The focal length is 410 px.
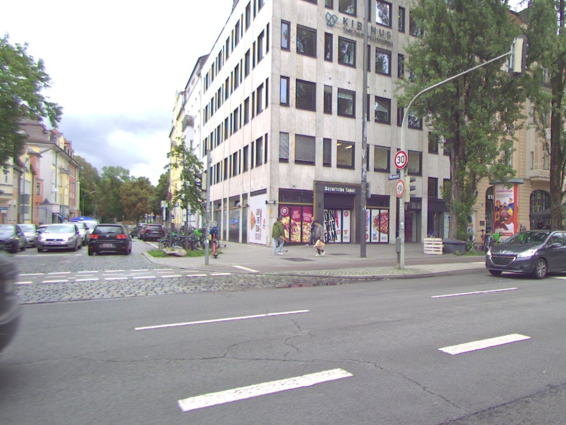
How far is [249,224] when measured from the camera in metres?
28.5

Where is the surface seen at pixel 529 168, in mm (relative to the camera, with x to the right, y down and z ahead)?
(22427, -3875, 36017)

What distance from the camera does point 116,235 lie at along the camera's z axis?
19865mm

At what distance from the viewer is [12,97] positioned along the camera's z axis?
50.4 ft

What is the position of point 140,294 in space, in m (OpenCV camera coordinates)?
(-2.97, 1.66, 8.95)

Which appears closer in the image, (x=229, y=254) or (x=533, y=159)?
(x=229, y=254)

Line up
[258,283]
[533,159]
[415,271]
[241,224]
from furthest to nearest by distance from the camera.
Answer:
[533,159]
[241,224]
[415,271]
[258,283]

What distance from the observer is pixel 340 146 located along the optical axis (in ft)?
101

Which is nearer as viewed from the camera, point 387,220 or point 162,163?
point 162,163

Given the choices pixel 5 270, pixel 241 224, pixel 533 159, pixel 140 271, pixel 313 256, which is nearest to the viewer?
pixel 5 270

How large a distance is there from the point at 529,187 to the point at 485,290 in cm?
3277

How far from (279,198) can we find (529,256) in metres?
15.8

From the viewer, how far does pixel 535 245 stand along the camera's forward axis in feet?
39.5

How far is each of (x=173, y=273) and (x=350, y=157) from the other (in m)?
18.8

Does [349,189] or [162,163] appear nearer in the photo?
[162,163]

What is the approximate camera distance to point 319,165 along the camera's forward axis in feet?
87.2

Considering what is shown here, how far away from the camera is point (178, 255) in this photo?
1796 centimetres

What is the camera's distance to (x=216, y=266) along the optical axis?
44.1 feet

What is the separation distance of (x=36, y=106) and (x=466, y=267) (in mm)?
16705

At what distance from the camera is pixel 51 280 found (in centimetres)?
353

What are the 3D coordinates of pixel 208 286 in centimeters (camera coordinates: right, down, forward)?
(-176, 169, 1008)

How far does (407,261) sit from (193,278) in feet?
27.6

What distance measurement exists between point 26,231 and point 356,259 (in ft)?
44.9
